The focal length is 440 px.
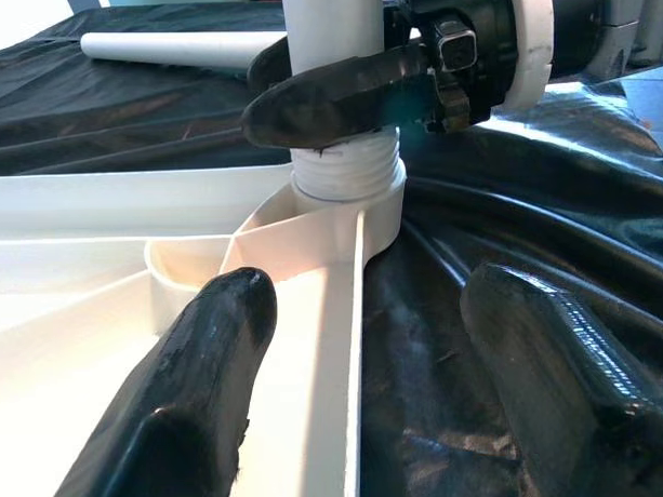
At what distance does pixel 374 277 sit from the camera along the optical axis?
195 mm

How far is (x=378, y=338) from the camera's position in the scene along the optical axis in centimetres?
17.0

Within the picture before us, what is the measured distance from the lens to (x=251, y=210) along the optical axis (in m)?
0.212

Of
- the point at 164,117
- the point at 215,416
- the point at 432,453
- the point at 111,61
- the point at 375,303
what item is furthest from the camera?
the point at 111,61

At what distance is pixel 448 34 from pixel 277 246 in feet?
0.330

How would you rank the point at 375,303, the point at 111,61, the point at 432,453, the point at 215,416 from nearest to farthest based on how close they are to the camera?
1. the point at 215,416
2. the point at 432,453
3. the point at 375,303
4. the point at 111,61

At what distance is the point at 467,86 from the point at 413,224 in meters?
0.078

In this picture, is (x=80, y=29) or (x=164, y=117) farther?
(x=80, y=29)

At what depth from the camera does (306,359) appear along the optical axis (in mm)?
160

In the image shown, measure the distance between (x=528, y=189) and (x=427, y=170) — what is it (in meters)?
0.054

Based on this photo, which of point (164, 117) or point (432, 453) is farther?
point (164, 117)

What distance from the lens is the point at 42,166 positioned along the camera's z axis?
0.283 metres

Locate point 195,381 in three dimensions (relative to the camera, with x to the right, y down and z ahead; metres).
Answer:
(-0.019, 0.019, 0.063)

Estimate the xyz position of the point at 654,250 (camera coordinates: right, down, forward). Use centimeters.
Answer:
(14.1, 0.1, 18.9)

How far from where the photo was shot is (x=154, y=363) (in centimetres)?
6.6

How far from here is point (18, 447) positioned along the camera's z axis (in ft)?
0.470

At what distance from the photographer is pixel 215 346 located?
0.069 meters

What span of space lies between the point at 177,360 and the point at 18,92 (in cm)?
45.0

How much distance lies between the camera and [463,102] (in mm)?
149

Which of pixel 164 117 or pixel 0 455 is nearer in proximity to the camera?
pixel 0 455

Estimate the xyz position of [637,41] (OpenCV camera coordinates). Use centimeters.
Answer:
(11.0, -7.4, 15.4)

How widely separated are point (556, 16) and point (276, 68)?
0.119m

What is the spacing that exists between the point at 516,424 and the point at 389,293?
0.108 metres
